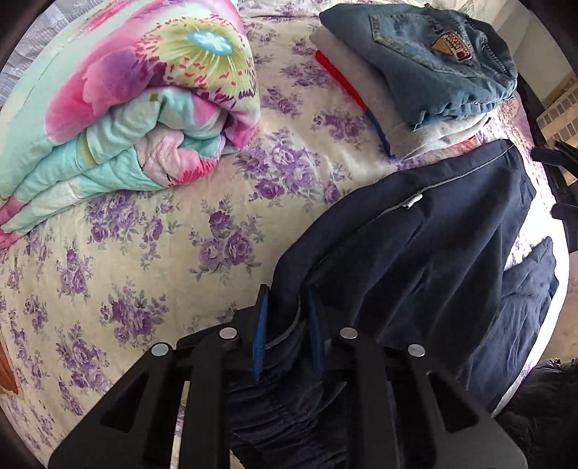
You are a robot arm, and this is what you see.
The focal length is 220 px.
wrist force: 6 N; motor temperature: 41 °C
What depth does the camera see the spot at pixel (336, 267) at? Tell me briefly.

Looks like 15.2 cm.

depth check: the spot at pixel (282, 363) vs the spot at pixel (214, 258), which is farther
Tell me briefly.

The spot at pixel (214, 258).

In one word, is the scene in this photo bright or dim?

Bright

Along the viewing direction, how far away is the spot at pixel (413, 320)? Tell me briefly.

16.6 cm or so.

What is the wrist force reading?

6 N

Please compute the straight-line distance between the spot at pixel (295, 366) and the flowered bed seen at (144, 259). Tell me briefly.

14.9 cm

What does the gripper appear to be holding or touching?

It appears to be touching a dark piece of clothing.

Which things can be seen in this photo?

There is a dark garment, a colourful rolled-up blanket, folded clothes including denim, a floral bed cover and dark gripper parts.

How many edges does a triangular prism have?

Nine edges

